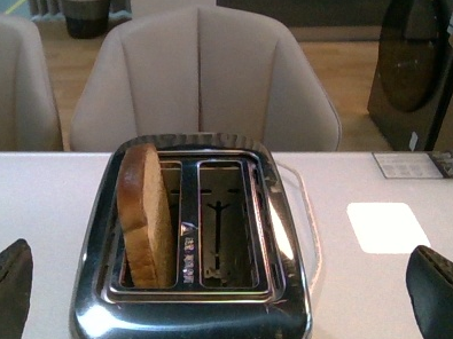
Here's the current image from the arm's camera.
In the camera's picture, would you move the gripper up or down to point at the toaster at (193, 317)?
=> Down.
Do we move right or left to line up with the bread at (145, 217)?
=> Left.
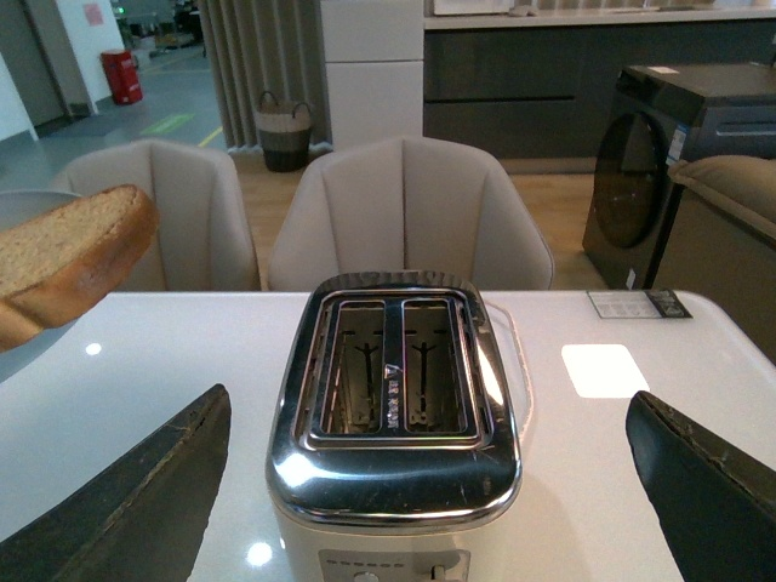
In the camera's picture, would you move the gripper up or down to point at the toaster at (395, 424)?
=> Down.
